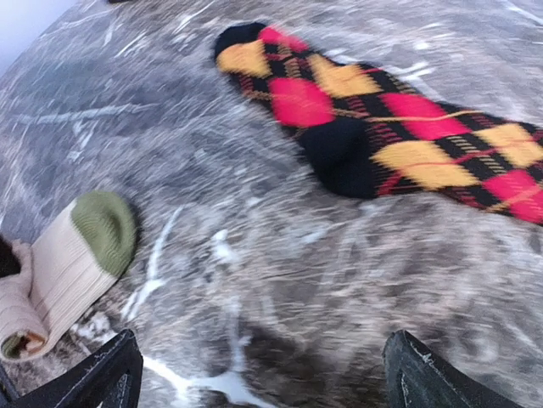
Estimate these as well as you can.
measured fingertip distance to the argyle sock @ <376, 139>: 0.119 metres
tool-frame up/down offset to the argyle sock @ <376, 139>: 0.055 metres up
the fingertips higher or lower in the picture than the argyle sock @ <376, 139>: lower
